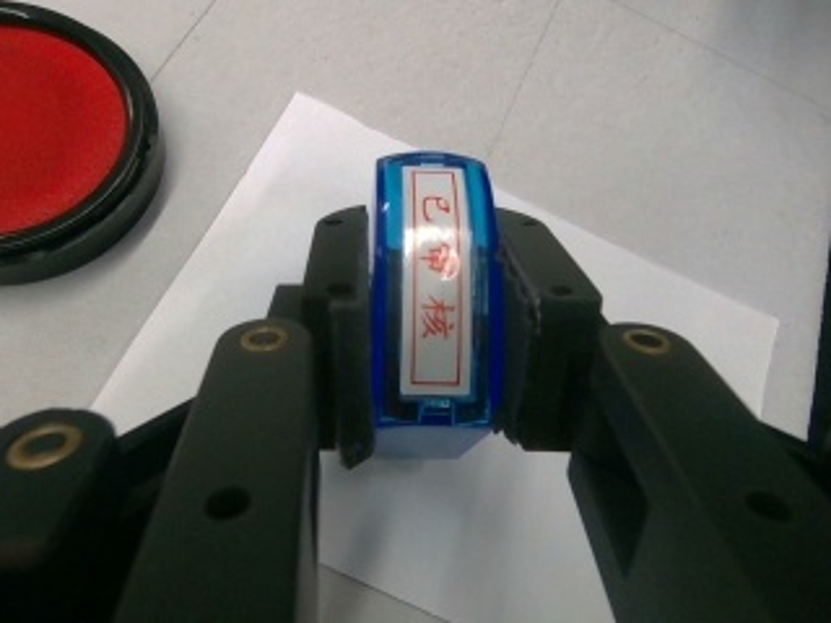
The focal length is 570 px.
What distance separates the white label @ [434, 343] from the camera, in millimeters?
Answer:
~97 mm
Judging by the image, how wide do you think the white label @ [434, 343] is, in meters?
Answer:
~0.011 m
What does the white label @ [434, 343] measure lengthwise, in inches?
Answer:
~1.7 in
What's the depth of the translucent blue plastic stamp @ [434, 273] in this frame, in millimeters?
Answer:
~97 mm
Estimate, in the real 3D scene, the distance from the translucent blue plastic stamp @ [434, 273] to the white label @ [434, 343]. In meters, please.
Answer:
~0.012 m
